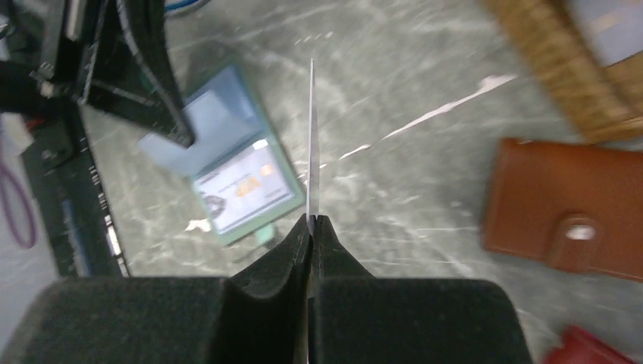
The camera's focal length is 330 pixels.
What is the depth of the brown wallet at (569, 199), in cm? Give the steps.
Actual span ≈ 8.1 cm
Edges: (560, 269), (576, 145)
Span in pixels = √((576 - 560)² + (269 - 145)²) = 125 px
Depth = focal length · actual span / span in pixels = 330 · 8.1 / 125 = 21.4 cm
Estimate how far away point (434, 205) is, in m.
0.254
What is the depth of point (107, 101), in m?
0.253
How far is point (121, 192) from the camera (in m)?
0.383
